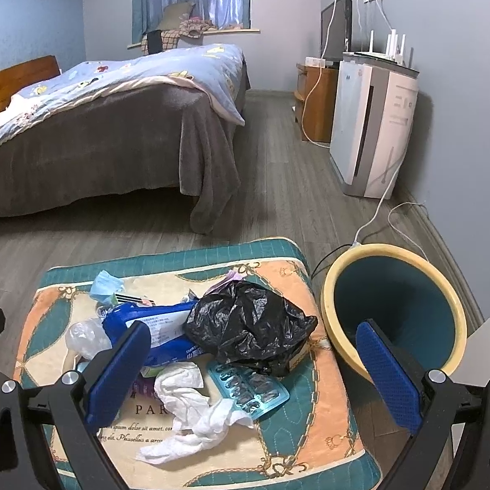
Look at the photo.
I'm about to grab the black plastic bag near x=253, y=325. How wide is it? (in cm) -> roughly 13.2 cm
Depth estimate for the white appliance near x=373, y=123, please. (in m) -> roughly 0.780 m
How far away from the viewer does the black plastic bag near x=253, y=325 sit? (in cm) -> roughly 28.5 cm
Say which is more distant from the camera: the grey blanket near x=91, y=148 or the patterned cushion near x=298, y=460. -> the grey blanket
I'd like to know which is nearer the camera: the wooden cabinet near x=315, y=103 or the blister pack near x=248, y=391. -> the blister pack
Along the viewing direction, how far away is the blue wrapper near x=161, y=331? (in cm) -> roughly 25.4 cm
